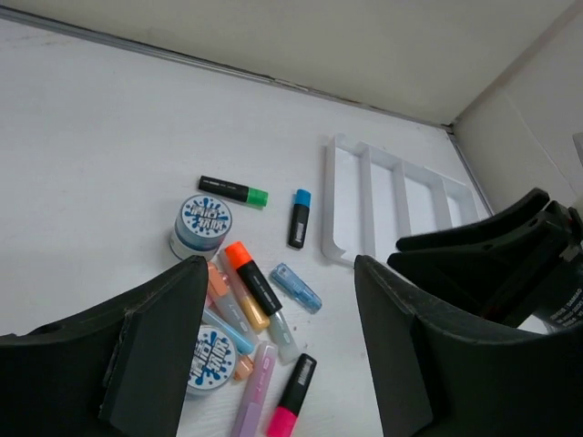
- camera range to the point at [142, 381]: 8.6 centimeters
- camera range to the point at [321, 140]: 70.2 centimeters
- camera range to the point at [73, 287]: 38.5 centimeters
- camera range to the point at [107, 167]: 47.4 centimeters
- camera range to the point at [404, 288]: 10.4 centimeters
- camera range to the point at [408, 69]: 80.9 centimeters
